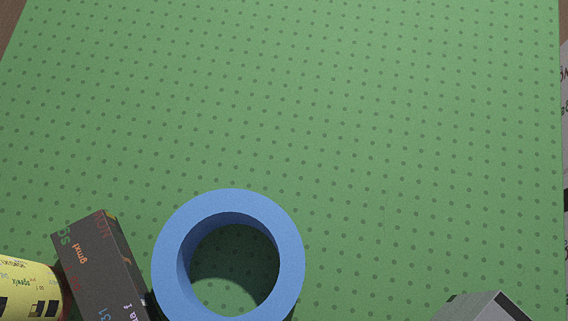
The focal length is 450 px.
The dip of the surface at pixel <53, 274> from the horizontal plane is 89 degrees.
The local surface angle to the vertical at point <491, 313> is 90 degrees.
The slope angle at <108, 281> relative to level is 0 degrees.
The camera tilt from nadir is 19 degrees.
